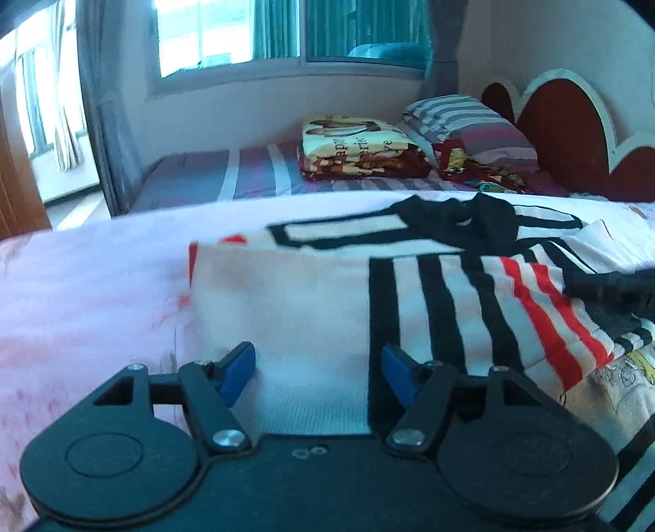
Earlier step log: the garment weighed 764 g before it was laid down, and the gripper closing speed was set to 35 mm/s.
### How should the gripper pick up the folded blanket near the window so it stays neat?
Support it from underneath and keep it level, so the folded layers don't slip apart.

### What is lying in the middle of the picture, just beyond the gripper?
It is a knitted garment with black, white and red stripes, spread on the bed.

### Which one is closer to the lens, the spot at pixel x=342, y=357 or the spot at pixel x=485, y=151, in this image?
The spot at pixel x=342, y=357.

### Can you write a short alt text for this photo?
A robot gripper faces clothing laid out on a bed, with a second bed, a pillow and a window behind it.

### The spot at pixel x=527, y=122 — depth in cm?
Roughly 121.6 cm from the viewpoint.

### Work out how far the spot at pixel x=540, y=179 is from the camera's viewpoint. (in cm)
Somewhere near 112.0 cm.

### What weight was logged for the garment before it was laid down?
The logged weight was 764 g.

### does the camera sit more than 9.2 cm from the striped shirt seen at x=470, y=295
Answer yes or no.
Yes.

